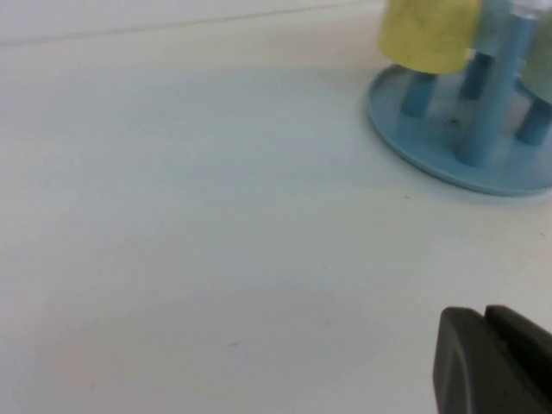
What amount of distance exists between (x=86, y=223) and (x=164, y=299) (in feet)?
0.283

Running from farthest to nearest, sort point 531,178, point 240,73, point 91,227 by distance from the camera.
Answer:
1. point 240,73
2. point 531,178
3. point 91,227

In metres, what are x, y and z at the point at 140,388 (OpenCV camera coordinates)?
(-0.072, 0.095, 0.285)

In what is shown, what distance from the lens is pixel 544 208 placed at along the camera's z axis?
0.415 meters

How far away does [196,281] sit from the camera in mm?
337

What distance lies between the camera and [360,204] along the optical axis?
1.309 ft

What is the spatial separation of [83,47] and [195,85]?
0.422 ft

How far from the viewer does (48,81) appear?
478 millimetres

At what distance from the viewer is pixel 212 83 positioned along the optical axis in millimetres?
499

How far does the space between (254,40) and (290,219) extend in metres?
0.264

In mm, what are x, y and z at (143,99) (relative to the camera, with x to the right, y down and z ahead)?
(-116, -103, 471)

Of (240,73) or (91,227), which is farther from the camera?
(240,73)

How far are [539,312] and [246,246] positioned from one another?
0.198 metres

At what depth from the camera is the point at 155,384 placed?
0.287 m

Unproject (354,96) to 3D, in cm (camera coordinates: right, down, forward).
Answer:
(7.9, -11.4, 50.3)

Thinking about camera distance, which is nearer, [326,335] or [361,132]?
[326,335]

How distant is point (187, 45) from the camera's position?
544 mm

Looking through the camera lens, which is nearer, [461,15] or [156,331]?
[156,331]

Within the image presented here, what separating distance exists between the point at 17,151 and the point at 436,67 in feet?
1.100

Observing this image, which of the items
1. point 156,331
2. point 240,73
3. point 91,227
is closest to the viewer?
point 156,331

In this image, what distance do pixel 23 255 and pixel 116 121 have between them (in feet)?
0.500

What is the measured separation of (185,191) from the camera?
15.51 inches

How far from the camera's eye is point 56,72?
19.30 inches
